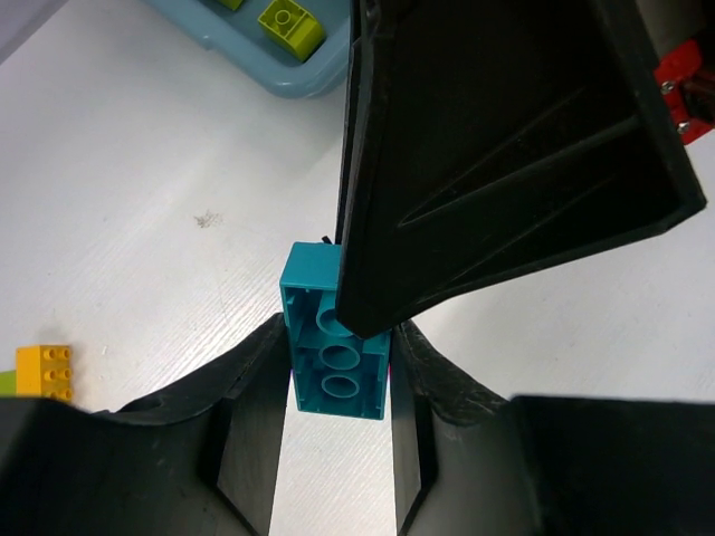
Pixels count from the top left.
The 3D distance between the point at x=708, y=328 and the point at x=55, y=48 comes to 61.7 cm.
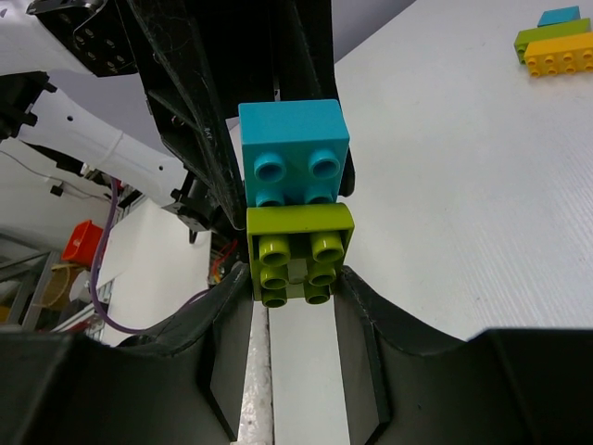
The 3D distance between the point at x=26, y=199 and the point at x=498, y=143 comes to 306.2 cm.
